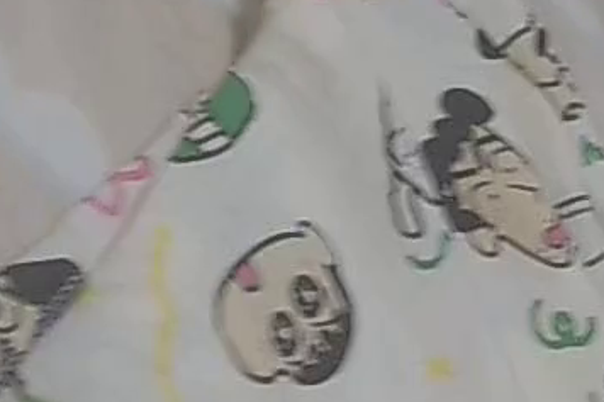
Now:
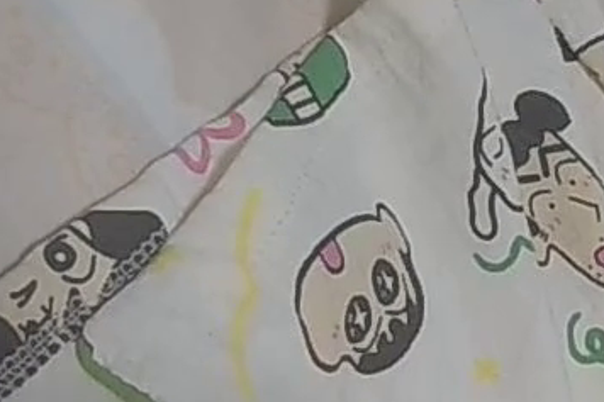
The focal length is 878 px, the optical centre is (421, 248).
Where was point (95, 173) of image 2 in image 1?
[24, 240]
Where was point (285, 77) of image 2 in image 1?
[190, 116]
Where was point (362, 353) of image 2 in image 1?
[297, 365]
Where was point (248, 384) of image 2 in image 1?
out of view
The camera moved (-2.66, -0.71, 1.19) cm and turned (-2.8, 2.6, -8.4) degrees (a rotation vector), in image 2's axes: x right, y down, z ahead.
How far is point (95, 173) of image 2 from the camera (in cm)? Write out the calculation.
Match in image 1: (24, 240)
Lens distortion: too large to triangulate
Depth by eye ≈ 15.4 cm
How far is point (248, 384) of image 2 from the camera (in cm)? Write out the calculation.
Match in image 1: out of view, so can't triangulate
Depth by eye ≈ 16.7 cm
